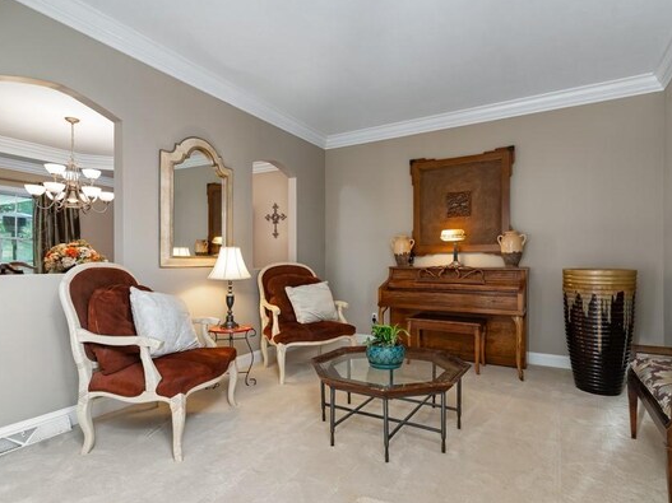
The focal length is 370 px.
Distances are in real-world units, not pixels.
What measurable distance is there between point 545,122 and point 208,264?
3.58m

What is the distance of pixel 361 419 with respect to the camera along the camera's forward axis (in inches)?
95.1

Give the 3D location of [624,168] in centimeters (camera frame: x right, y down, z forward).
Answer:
(268, -77, 328)

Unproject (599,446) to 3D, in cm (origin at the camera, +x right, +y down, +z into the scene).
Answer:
(150, 111, 199)

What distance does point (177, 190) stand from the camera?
3151 millimetres

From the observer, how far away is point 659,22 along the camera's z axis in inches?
96.5

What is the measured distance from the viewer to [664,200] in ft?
10.1

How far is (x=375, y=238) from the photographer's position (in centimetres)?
464

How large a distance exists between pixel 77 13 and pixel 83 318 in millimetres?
1950

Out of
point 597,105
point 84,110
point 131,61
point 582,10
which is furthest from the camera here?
point 84,110

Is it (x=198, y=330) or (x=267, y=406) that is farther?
(x=198, y=330)

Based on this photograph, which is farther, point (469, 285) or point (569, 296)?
point (469, 285)

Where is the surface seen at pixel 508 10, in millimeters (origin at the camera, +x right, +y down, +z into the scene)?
(1143, -1591, 2403)

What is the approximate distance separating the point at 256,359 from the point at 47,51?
9.59ft

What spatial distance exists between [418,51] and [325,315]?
2439 mm

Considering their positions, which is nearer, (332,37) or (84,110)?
(332,37)

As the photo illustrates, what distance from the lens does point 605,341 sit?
2724mm

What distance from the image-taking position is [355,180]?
483 cm

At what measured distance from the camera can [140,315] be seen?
2291mm

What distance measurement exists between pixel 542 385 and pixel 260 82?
3.69 meters

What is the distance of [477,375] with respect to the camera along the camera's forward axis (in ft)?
10.8

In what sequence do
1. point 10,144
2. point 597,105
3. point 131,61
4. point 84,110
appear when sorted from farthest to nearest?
point 10,144 > point 84,110 > point 597,105 > point 131,61

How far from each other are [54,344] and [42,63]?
173 cm
